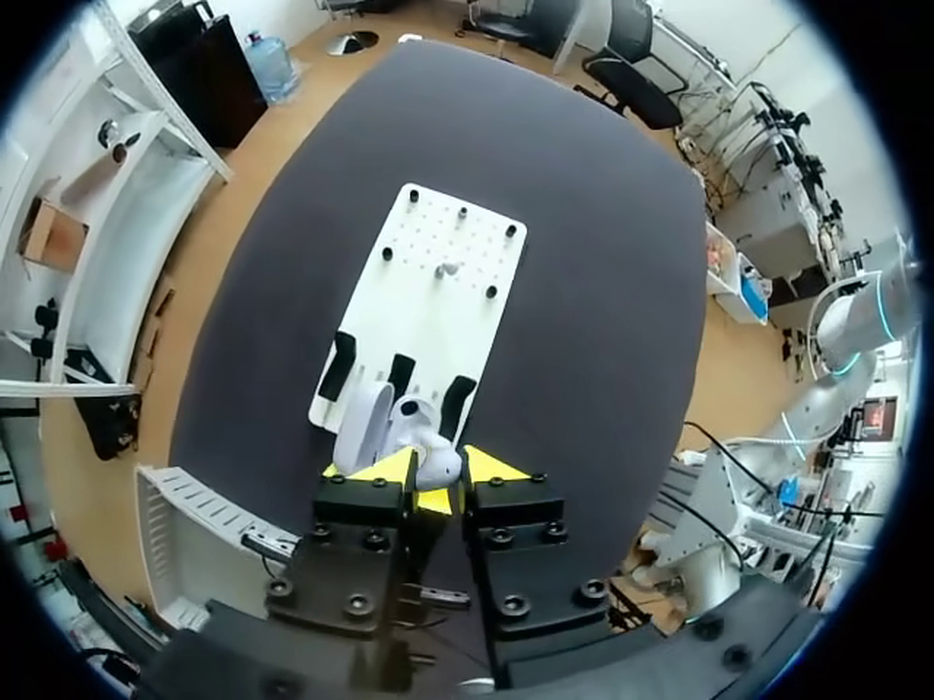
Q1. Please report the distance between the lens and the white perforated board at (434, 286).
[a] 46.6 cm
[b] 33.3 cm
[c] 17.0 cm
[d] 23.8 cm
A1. b

